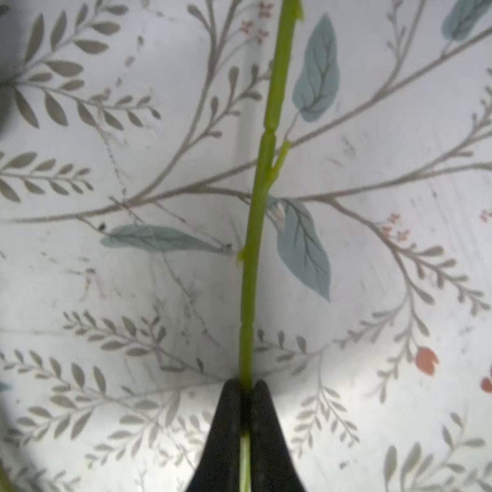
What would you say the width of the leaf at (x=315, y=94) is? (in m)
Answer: 0.012 m
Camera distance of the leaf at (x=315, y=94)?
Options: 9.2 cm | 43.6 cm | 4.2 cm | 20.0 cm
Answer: 9.2 cm
